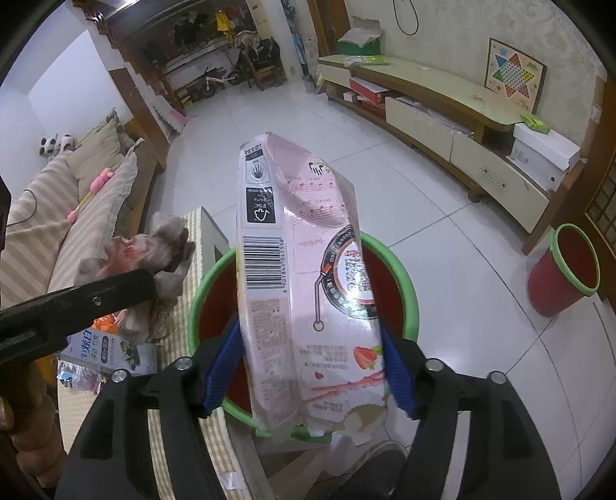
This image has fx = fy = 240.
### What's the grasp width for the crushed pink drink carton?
50 mm.

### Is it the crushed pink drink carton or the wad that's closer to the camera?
The crushed pink drink carton.

